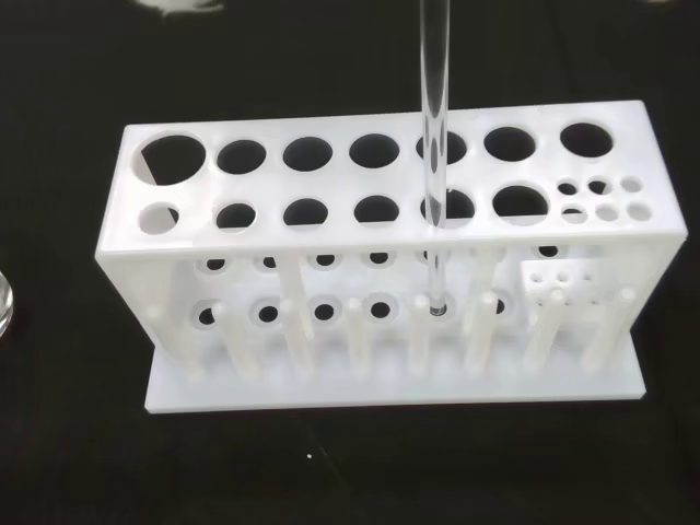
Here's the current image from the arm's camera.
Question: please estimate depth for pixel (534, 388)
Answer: Approximately 0.307 m

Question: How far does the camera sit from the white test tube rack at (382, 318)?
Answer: Approximately 0.334 m

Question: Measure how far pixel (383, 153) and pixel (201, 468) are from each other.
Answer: Approximately 0.163 m

